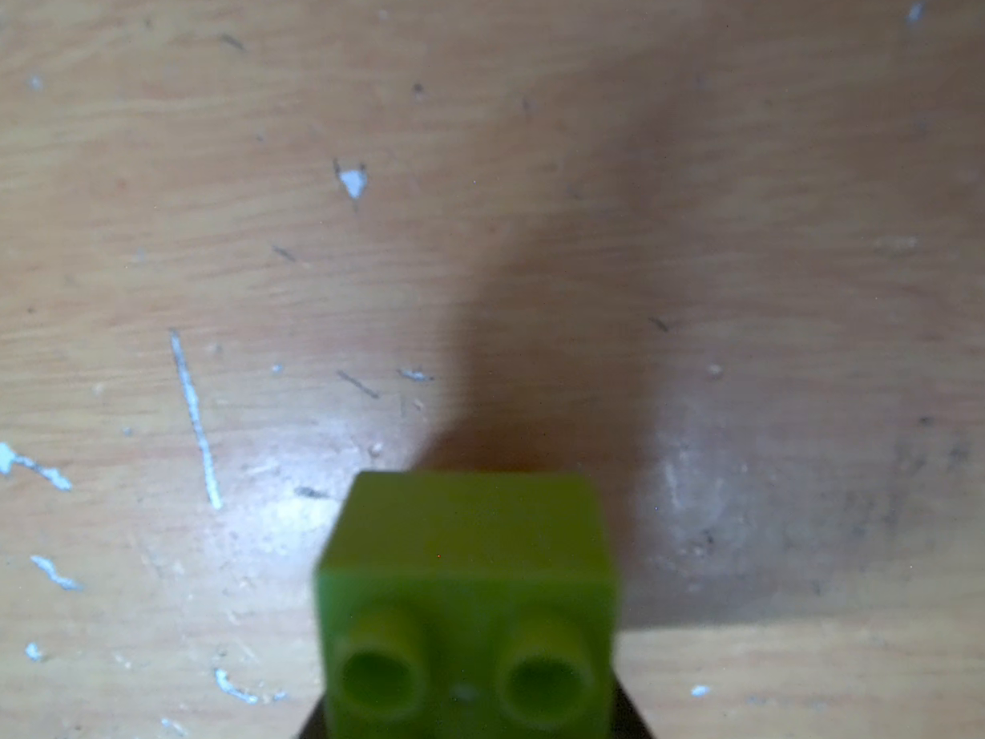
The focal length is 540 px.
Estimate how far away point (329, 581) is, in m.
0.058
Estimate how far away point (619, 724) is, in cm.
7.3
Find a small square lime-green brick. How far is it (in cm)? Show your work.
Location: (467, 586)
Edges: (323, 657), (610, 660)
Size in pixels = sqrt((610 - 323)**2 + (660 - 657)**2) = 287 px
Physical size ~ 3.1 cm
Distance = focal length * physical size / size in pixels = 540 * 3.1 / 287 = 5.8 cm
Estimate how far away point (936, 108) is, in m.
0.069
